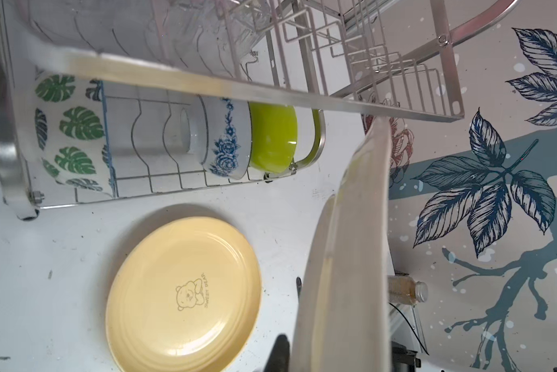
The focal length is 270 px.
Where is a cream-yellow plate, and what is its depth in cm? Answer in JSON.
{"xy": [182, 302], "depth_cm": 36.3}
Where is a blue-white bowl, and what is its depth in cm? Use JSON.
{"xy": [225, 139], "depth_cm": 29.3}
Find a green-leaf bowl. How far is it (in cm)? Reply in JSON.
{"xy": [66, 134], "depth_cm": 19.8}
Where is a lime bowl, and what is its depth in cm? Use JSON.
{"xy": [273, 139], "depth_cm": 34.6}
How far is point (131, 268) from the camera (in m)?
0.313
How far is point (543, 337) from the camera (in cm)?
61.7
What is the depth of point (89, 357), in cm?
29.4
